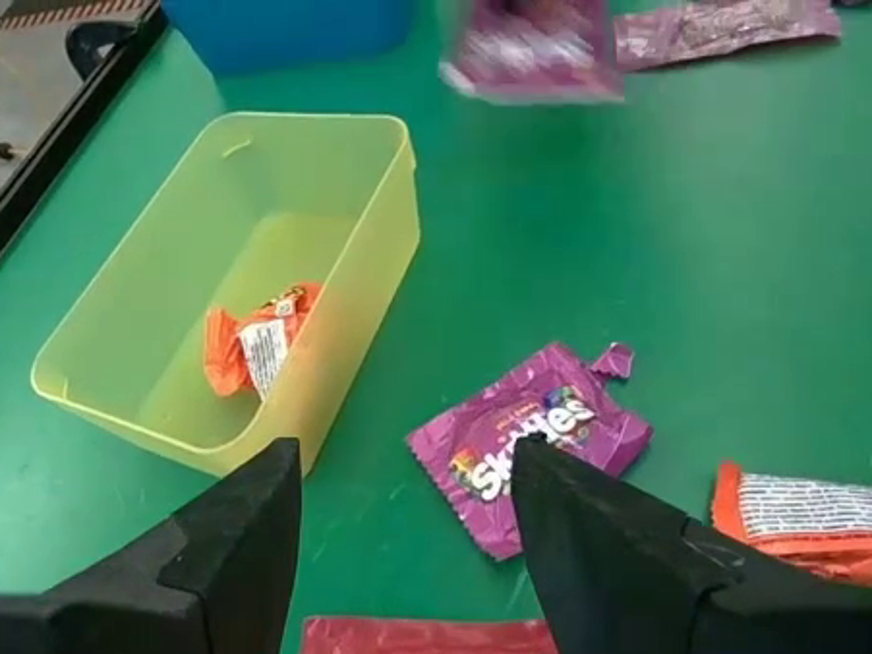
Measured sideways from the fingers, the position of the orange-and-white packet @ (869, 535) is 14.8 cm right.
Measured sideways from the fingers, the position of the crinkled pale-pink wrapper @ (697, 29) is 18.8 cm right.
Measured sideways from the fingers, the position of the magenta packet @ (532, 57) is 7.6 cm right.
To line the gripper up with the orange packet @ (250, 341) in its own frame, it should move 5.8 cm left and 3.8 cm down.
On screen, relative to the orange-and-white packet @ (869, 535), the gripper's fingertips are higher.
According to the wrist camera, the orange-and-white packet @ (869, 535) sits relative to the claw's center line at 6.1 cm down.
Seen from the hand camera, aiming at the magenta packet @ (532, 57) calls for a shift up.
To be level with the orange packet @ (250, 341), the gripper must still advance 17.9 cm.
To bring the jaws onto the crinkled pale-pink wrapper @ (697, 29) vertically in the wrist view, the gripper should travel 10.9 cm up.
